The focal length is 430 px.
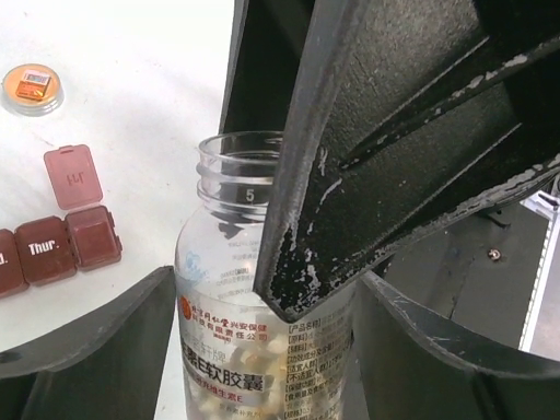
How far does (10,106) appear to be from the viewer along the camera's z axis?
0.314m

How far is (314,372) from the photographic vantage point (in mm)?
114

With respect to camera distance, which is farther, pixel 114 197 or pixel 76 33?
pixel 76 33

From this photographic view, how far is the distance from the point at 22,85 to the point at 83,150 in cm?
9.1

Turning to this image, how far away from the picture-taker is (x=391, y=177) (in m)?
0.087

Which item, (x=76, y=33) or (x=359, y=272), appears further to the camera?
(x=76, y=33)

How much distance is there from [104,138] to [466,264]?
1.011ft

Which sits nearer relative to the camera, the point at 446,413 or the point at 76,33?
the point at 446,413

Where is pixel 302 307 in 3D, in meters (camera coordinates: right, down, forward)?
(0.005, 0.021, 0.092)

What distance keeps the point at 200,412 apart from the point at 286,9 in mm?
120

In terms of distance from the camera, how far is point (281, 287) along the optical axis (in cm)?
8.8

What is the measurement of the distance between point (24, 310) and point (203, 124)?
189mm

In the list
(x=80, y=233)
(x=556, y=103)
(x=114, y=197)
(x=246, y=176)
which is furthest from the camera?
(x=114, y=197)

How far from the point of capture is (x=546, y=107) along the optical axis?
0.089 metres

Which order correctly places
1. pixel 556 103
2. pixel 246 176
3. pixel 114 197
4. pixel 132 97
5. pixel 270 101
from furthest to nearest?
pixel 132 97, pixel 114 197, pixel 270 101, pixel 246 176, pixel 556 103

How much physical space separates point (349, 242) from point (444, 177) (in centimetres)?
2.5

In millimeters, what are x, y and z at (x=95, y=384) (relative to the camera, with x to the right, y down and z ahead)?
(-34, 32, 76)

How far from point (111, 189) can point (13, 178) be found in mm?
66

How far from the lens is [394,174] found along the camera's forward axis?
8.7cm

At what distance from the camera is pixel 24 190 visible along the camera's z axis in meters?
0.290

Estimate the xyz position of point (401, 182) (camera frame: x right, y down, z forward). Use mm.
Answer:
(25, -6, 89)

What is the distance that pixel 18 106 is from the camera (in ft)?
1.008

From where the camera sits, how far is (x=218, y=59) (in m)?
0.385
